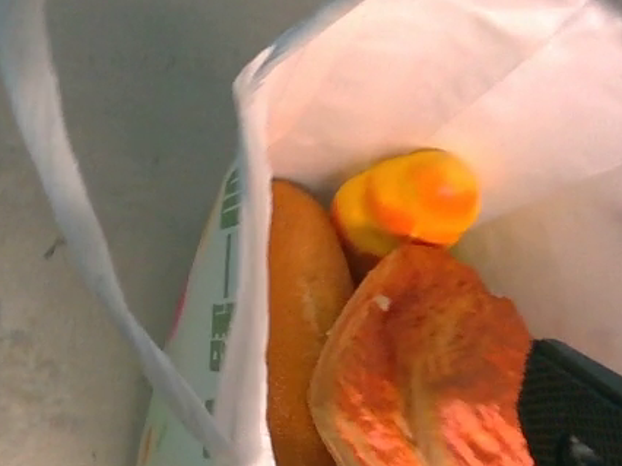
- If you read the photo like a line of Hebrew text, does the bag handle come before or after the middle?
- after
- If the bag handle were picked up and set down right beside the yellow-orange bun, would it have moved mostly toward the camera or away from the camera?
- toward the camera
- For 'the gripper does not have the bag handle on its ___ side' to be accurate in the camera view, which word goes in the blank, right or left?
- right
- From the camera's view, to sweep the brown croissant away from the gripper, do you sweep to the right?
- yes
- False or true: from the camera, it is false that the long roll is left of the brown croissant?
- false
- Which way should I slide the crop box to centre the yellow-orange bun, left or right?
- right
